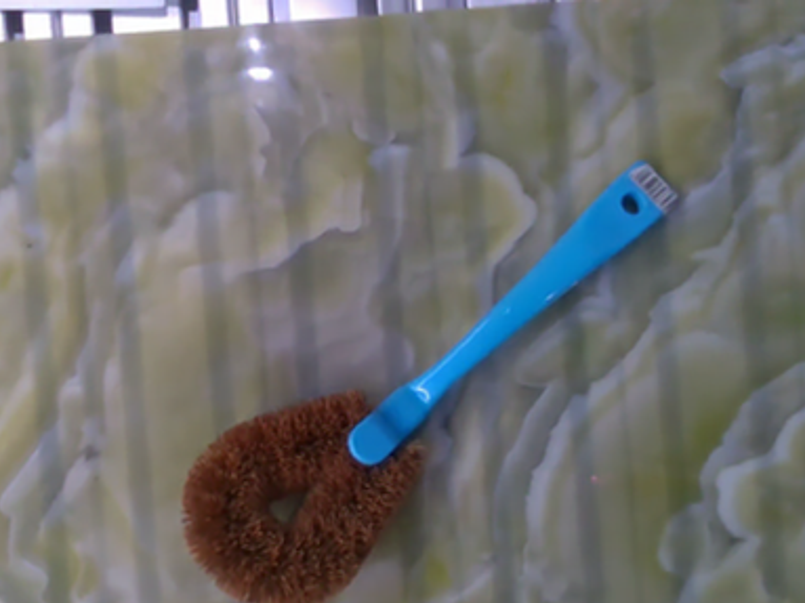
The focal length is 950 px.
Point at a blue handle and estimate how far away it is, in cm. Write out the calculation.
Position in the image: (637, 198)
Edges: (432, 403), (659, 178)
Size in the image = sqrt((659 - 432)^2 + (403 - 178)^2) = 320 px
Physical size ≈ 13.9 cm
Distance from the camera = focal length * physical size / size in the image = 950 * 13.9 / 320 = 41.3 cm
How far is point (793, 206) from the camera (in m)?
0.425
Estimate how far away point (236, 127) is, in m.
0.429
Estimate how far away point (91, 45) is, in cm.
43.0
